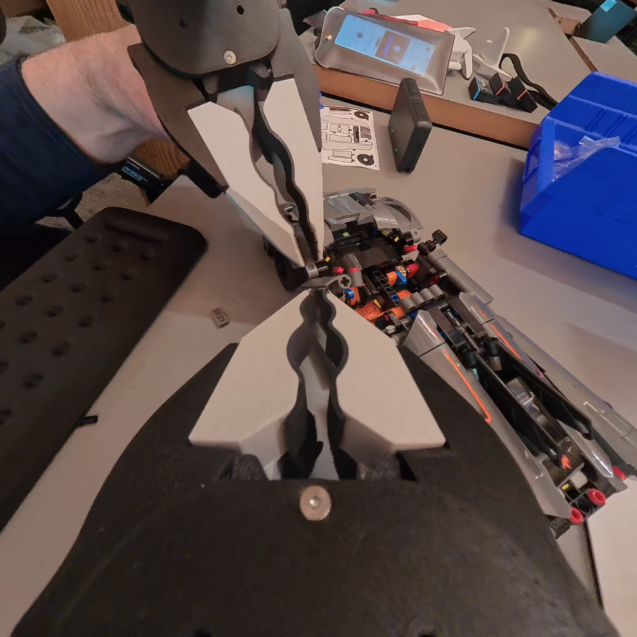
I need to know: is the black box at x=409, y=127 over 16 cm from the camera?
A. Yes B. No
A.

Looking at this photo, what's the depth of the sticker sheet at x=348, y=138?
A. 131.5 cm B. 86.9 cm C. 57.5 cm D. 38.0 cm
D.

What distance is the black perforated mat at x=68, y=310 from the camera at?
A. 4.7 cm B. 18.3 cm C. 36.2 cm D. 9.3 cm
B.

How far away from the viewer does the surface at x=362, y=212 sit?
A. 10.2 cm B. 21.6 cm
B.

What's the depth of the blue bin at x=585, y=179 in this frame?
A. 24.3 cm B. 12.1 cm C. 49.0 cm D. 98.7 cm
A.

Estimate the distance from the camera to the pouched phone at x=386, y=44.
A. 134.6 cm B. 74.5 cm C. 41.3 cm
C.

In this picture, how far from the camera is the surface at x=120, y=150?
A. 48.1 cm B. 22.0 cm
B.

